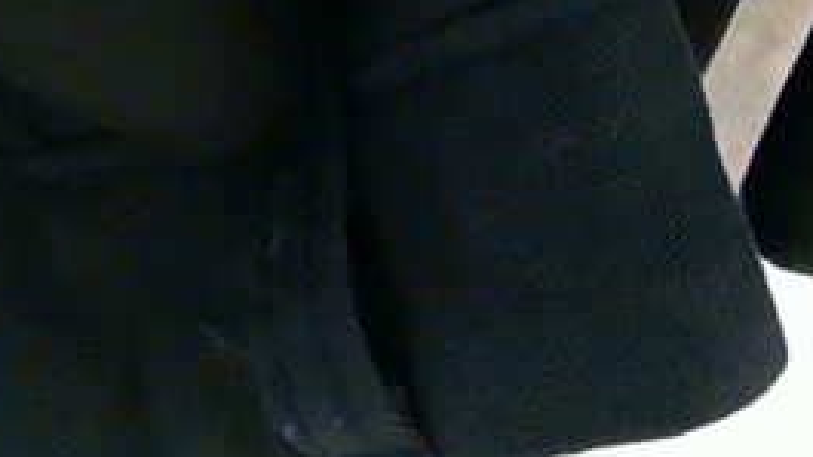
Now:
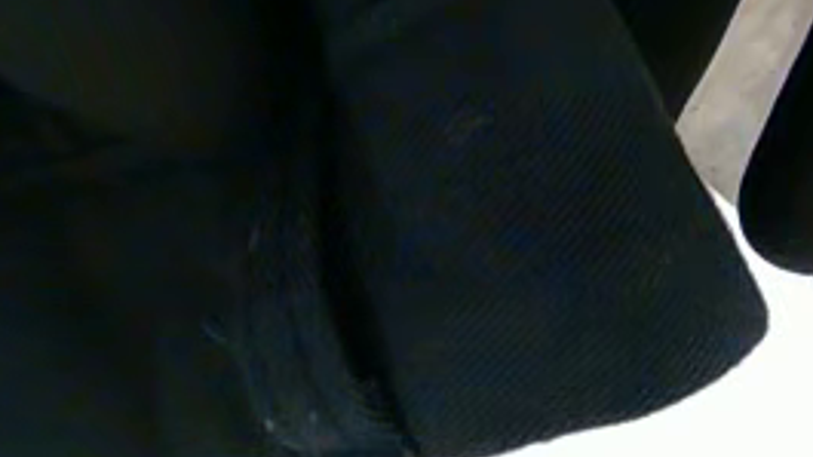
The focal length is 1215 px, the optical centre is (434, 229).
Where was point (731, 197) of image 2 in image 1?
hidden
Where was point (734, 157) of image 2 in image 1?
hidden
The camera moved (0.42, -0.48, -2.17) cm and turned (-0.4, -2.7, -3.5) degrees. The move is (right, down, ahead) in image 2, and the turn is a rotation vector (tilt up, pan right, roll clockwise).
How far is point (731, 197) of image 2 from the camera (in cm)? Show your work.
Same point in image 1: hidden, so can't triangulate
Depth ≈ 63.4 cm
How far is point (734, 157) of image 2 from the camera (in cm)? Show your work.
Same point in image 1: hidden, so can't triangulate
Depth ≈ 63.2 cm
